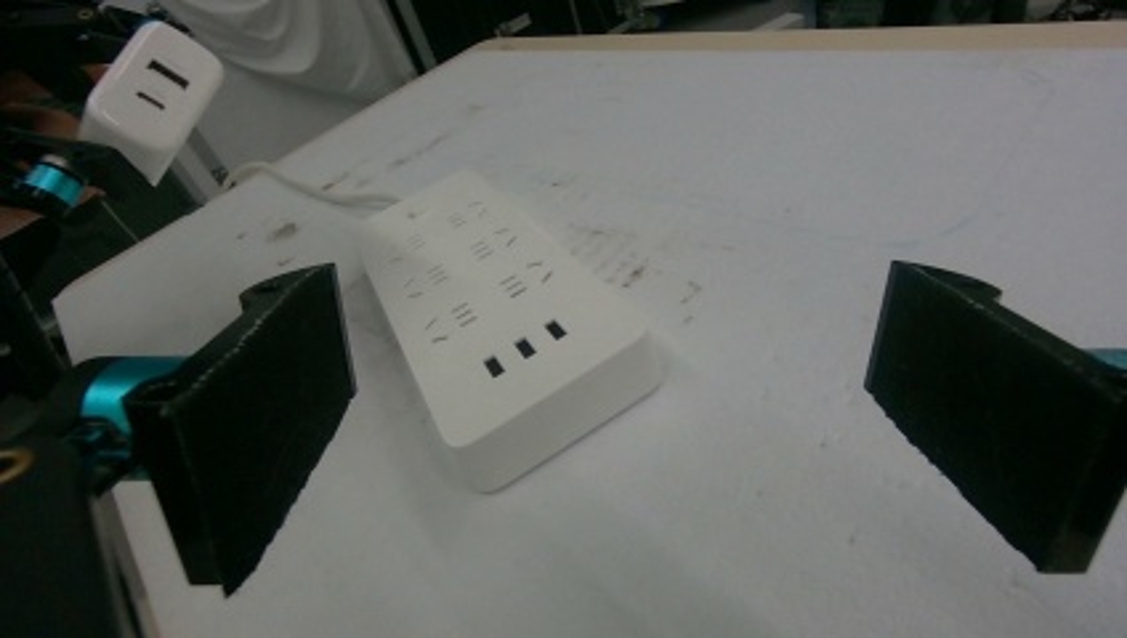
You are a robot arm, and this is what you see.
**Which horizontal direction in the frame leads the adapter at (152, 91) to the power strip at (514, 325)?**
right

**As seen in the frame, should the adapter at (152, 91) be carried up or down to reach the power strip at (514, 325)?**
down

